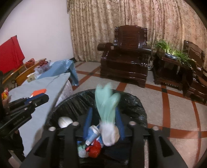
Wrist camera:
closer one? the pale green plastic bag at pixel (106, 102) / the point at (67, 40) Looks like the pale green plastic bag at pixel (106, 102).
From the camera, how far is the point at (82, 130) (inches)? 2.8 in from the camera.
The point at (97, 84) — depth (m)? It's roughly 1.314 m from the lens.
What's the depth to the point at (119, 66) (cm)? About 116.5 cm.
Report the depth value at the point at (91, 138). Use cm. Approximately 26.7 cm.
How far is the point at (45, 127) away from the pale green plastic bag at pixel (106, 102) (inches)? Best guess: 9.9 in.
